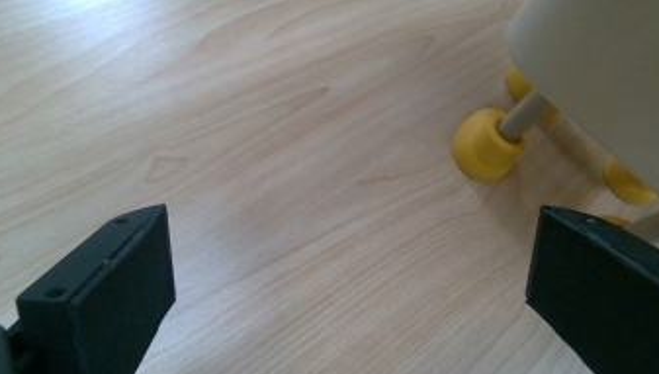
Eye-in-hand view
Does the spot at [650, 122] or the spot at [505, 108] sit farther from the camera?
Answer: The spot at [505, 108]
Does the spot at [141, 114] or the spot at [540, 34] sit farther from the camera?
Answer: The spot at [141, 114]
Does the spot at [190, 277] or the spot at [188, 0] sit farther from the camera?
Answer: The spot at [188, 0]
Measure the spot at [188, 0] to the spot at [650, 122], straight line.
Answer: 9.3 in
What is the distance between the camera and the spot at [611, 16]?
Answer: 5.9 in
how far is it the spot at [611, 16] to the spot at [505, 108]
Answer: 5.2 in
